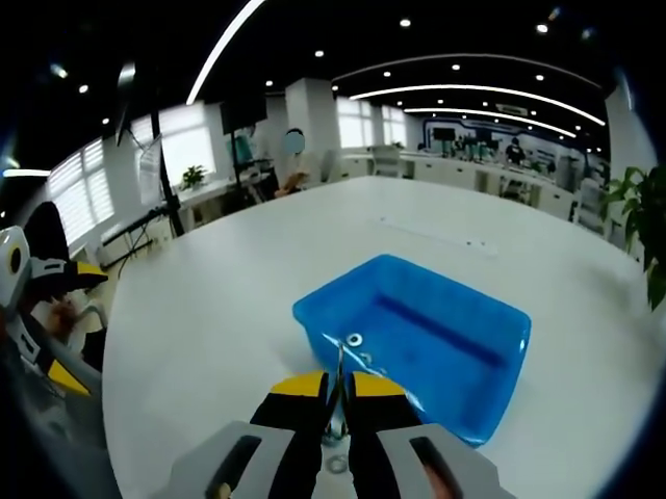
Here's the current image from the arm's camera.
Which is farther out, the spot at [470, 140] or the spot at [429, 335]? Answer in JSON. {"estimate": "spot at [470, 140]"}
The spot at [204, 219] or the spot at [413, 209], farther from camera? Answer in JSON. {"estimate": "spot at [204, 219]"}
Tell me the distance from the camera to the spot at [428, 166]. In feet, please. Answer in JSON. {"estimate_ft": 7.4}
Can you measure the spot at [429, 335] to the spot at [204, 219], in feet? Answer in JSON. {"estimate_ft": 12.5}
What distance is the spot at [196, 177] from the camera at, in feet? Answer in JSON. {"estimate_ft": 7.6}
